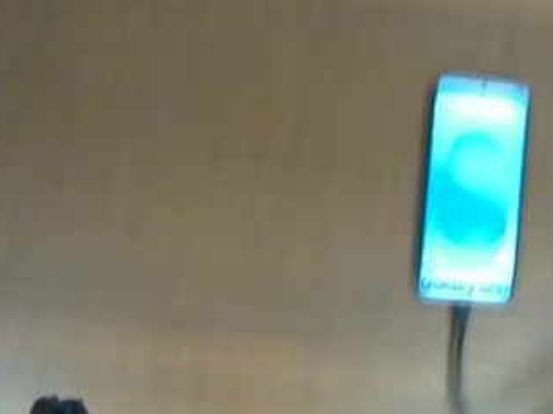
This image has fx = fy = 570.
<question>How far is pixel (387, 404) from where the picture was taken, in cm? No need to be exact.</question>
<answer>41 cm.</answer>
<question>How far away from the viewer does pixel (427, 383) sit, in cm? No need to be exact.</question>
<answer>41 cm.</answer>
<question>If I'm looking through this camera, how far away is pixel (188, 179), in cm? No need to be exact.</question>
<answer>42 cm.</answer>
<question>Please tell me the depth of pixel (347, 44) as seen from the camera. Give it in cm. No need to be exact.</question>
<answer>42 cm.</answer>
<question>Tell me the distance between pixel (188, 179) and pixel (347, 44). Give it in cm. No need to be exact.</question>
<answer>15 cm.</answer>
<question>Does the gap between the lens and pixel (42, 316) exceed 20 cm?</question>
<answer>Yes.</answer>
